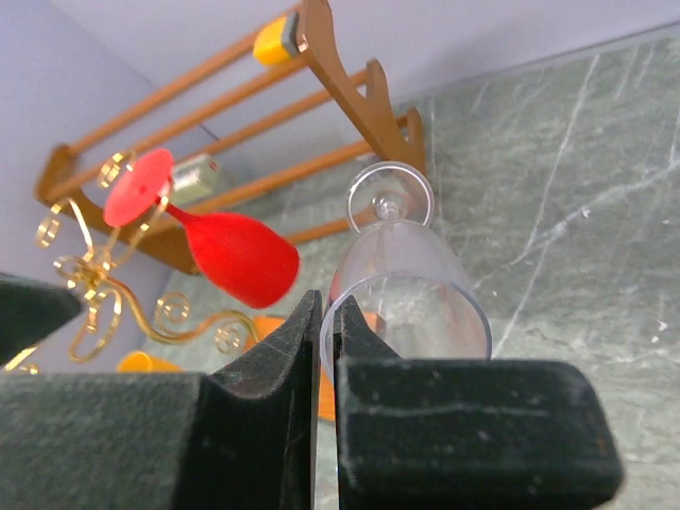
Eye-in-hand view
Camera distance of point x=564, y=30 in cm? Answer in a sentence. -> The range from the camera to point x=564, y=30 is 58.6 cm.
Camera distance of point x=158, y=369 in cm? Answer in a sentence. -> The range from the camera to point x=158, y=369 is 52.6 cm.
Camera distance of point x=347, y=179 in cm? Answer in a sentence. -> The range from the camera to point x=347, y=179 is 72.3 cm.
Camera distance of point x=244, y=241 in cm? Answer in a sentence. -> The range from the camera to point x=244, y=241 is 39.2 cm.
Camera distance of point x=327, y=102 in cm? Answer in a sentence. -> The range from the camera to point x=327, y=102 is 58.8 cm.
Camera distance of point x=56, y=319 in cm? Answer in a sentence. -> The range from the camera to point x=56, y=319 is 19.3 cm.
